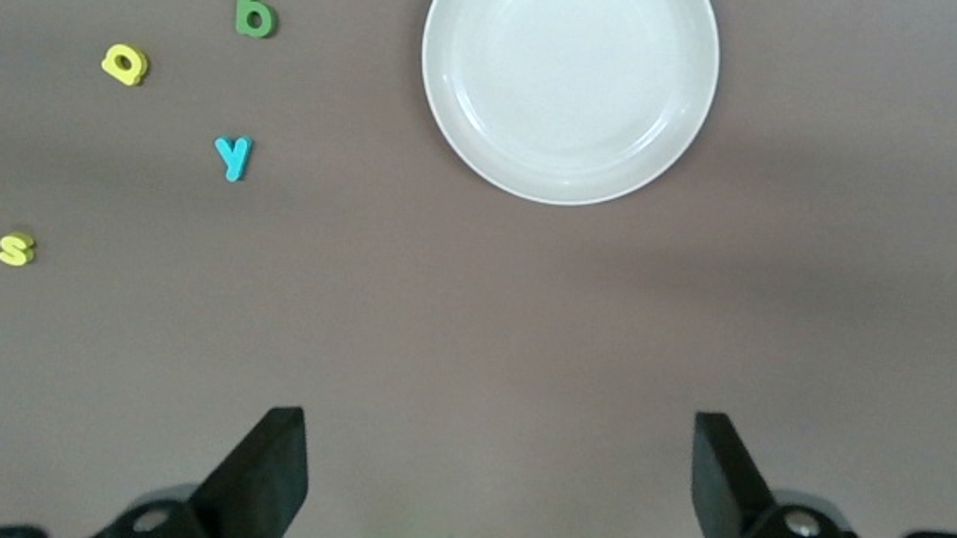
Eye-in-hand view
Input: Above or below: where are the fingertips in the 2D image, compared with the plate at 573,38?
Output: below
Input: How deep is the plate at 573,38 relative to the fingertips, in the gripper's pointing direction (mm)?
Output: 308 mm
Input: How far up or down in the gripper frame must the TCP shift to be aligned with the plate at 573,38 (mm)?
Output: up: 127 mm
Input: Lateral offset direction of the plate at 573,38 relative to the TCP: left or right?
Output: right
